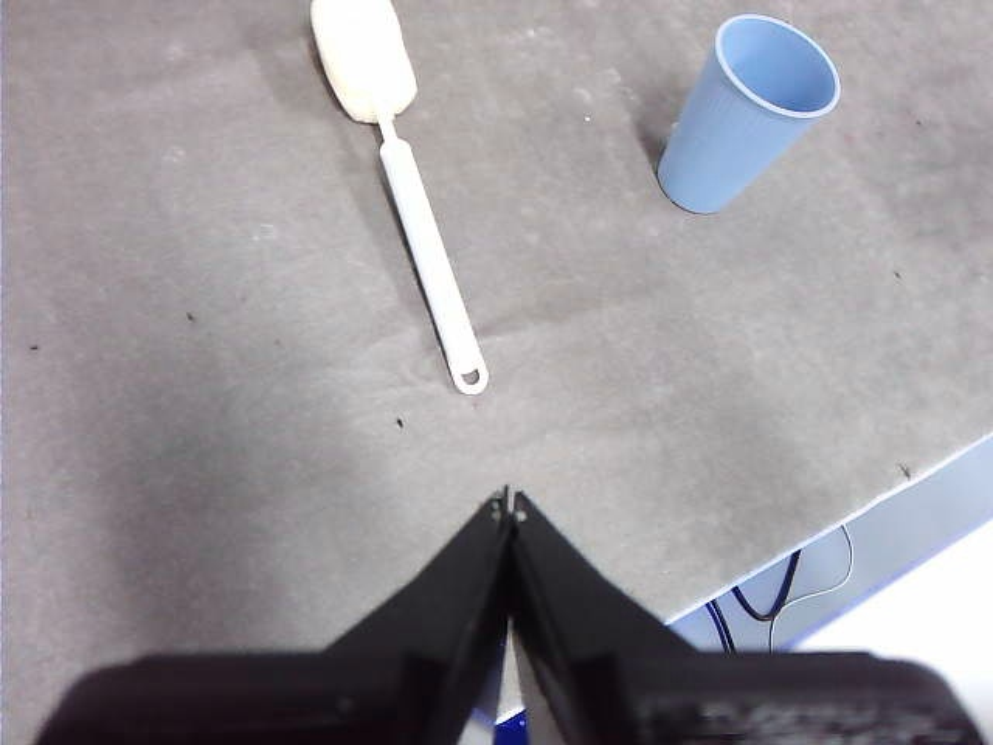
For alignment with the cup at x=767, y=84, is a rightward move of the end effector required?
yep
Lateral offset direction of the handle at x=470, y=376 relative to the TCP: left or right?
left
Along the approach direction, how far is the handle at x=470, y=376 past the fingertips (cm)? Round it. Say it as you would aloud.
twenty-seven centimetres
